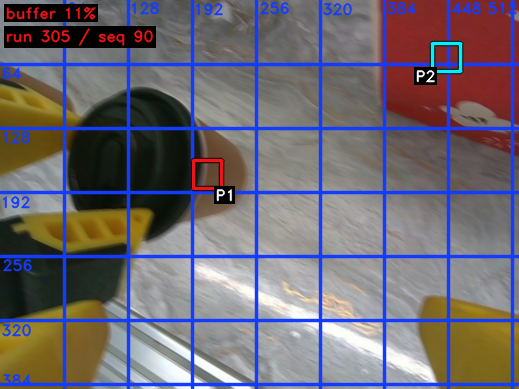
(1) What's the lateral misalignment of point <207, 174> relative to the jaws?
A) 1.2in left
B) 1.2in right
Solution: A)
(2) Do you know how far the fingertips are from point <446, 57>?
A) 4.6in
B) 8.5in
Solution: A)
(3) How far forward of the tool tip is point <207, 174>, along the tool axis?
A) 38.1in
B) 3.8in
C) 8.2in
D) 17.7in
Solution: B)
